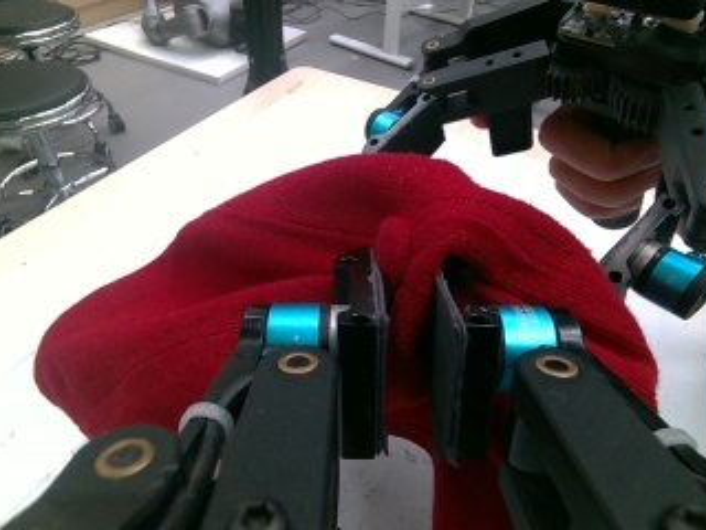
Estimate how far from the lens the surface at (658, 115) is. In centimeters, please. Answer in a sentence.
The surface at (658, 115) appears at a camera distance of 15 centimeters.

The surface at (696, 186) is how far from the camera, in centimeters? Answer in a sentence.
The range from the camera to the surface at (696, 186) is 13 centimeters.

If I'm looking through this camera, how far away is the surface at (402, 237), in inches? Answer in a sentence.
Looking through the camera, the surface at (402, 237) is about 4 inches away.

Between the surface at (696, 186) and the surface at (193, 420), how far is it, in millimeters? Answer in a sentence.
From the surface at (193, 420) to the surface at (696, 186) it is 138 millimeters.

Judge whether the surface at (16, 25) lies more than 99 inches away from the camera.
Nope

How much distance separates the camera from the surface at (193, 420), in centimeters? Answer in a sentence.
The surface at (193, 420) lies at roughly 6 centimeters from the camera.

